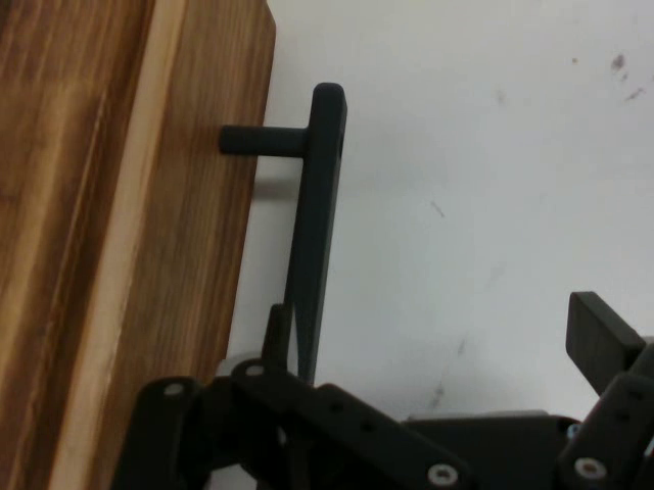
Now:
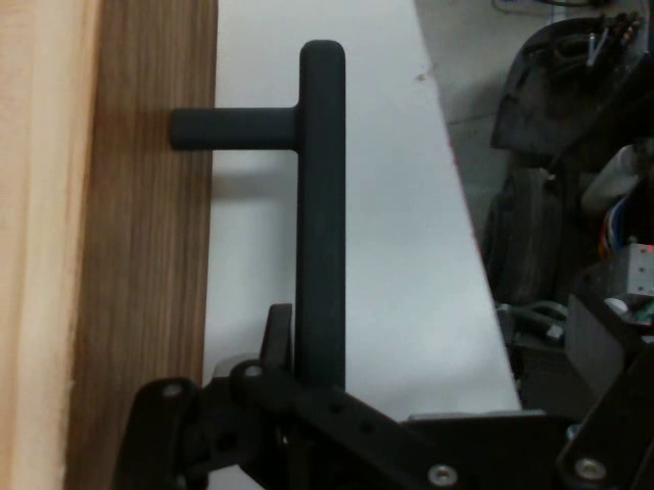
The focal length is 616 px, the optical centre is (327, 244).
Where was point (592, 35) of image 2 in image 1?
out of view
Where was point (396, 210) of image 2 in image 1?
out of view
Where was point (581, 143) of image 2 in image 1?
out of view
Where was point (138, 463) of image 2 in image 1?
on the gripper
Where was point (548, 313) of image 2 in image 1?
out of view
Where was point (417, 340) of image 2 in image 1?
out of view
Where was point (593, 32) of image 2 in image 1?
out of view
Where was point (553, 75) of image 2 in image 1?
out of view
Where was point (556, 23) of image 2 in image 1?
out of view
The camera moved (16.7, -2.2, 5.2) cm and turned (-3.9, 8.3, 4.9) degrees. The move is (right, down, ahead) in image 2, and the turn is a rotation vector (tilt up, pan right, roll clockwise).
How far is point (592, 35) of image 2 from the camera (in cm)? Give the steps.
In image 1: out of view, so can't triangulate
Depth by eye ≈ 62.8 cm
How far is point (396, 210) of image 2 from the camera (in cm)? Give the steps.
In image 1: out of view, so can't triangulate
Depth by eye ≈ 25.2 cm
